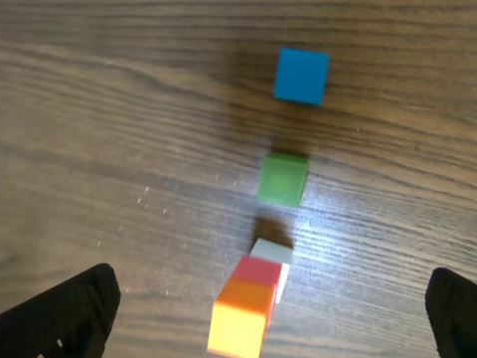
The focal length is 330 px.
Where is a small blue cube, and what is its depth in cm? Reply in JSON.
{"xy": [303, 65], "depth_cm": 17.5}
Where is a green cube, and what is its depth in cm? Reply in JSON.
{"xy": [285, 168], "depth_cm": 18.7}
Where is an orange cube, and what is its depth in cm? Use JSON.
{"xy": [243, 303], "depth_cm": 15.7}
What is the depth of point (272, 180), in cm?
18.8
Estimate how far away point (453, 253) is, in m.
0.21
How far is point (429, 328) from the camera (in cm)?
21.9
